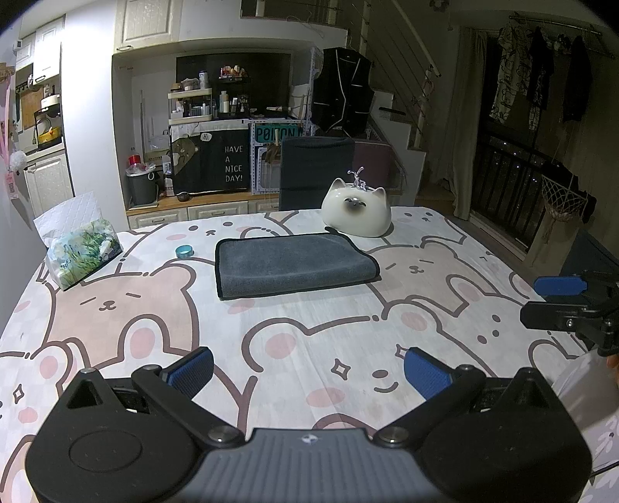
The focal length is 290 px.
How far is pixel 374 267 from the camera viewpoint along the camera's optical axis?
1.766ft

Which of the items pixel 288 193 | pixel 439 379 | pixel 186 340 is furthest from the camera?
pixel 288 193

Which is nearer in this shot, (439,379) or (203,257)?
(439,379)

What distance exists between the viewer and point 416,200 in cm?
274.4

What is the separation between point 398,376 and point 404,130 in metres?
2.42

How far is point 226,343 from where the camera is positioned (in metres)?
0.41

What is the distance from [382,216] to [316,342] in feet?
1.27

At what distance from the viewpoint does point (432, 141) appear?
2.61 m

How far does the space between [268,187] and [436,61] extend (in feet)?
7.03

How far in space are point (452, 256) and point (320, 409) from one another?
526 millimetres

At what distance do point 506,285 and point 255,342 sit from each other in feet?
1.92

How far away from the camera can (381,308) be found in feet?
1.62

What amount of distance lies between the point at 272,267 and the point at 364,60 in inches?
81.22

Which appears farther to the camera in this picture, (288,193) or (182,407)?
(288,193)

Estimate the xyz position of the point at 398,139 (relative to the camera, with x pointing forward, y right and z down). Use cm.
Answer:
(221.1, 78.7, -125.3)

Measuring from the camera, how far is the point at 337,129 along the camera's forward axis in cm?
200.8

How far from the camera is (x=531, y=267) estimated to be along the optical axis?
2135 millimetres

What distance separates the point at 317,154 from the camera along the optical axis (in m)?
1.31

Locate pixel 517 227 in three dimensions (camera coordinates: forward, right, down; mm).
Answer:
(2327, 2116, -558)

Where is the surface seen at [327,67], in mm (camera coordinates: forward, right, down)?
(1664, 136, -1562)

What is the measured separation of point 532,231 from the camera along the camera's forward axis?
2.16m

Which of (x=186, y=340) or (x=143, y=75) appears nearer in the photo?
(x=186, y=340)

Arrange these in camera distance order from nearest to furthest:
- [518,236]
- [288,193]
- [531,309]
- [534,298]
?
[531,309]
[534,298]
[288,193]
[518,236]
